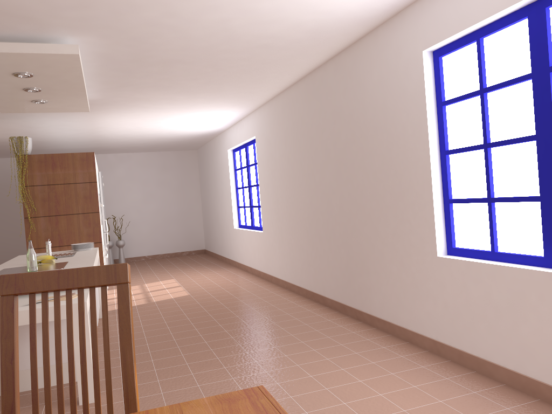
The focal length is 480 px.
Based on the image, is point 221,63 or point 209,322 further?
point 209,322

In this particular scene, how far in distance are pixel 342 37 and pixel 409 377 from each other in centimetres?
269

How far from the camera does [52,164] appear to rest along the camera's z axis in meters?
6.16

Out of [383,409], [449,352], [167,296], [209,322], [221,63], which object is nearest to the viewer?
[383,409]

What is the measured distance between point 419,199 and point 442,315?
0.83m

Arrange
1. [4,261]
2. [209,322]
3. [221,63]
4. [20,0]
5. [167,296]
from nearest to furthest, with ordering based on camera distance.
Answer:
[20,0], [221,63], [209,322], [167,296], [4,261]

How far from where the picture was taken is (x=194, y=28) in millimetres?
3528

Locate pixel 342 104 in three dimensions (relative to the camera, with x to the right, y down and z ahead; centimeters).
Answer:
(62, -96, 447)

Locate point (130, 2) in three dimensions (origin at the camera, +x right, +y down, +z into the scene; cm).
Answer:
(-91, -128, 300)

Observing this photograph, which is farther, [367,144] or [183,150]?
[183,150]

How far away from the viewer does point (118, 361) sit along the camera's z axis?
382cm

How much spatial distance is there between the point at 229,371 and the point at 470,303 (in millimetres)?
1709

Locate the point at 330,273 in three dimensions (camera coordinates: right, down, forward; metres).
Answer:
(0.57, 0.69, 5.00)

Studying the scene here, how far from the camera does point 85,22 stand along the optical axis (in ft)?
10.7

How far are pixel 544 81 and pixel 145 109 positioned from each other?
494 centimetres

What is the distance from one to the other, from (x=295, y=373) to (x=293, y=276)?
9.13 feet

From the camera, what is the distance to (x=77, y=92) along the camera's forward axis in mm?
4561

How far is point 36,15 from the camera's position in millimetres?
3081

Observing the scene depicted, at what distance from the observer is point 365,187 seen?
4.19 metres

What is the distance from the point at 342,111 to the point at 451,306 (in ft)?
6.83

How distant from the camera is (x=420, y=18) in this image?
3.30 metres

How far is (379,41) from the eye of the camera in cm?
381

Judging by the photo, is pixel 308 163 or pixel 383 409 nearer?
pixel 383 409
